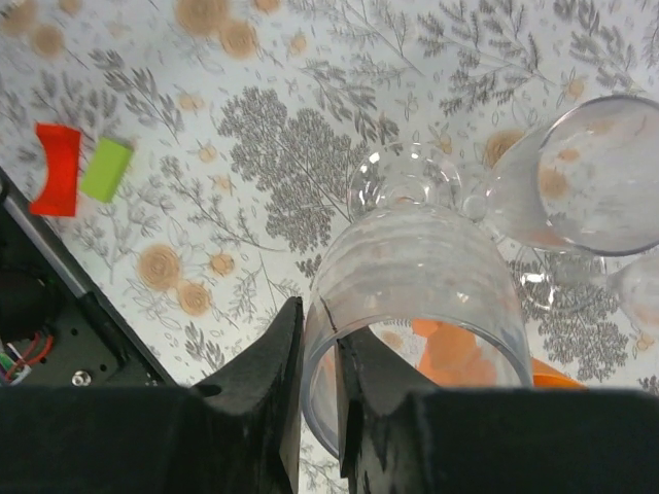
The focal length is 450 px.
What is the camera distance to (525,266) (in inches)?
13.91

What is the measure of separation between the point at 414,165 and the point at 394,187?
0.024 metres

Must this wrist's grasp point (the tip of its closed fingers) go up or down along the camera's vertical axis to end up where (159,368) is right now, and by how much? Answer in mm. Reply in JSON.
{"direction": "down", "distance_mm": 88}

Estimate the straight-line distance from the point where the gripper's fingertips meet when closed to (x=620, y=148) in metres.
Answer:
0.113

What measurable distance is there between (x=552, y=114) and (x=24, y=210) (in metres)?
0.452

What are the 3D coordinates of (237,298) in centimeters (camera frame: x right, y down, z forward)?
(-7.8, 4.4, 37.3)

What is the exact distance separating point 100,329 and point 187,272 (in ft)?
0.304

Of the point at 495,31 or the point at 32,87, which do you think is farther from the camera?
the point at 32,87

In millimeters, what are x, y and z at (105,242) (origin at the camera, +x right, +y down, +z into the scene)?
(-195, -4, 382)

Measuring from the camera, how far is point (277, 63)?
1.196ft

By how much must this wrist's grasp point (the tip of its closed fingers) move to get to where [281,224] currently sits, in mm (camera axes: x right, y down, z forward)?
(-36, -38, 219)

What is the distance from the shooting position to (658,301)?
1.135 ft

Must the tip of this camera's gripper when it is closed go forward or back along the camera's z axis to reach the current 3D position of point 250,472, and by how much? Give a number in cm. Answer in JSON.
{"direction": "back", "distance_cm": 9.2}

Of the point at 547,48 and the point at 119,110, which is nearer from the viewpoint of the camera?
the point at 547,48

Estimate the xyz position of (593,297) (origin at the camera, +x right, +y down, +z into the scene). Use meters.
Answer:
(0.207, 0.040, 0.349)

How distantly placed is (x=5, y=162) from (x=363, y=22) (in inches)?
13.14

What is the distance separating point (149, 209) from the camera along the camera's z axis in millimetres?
377

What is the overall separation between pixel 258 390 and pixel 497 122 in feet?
1.105

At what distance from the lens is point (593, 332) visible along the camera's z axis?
0.351 m

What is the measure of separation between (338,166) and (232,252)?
11.4 cm

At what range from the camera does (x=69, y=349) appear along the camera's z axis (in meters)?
0.380

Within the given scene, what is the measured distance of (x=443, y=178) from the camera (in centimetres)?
35.6

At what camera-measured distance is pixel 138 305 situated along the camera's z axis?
38.1 centimetres

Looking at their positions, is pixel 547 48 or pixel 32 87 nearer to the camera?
pixel 547 48

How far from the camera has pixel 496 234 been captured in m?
0.352
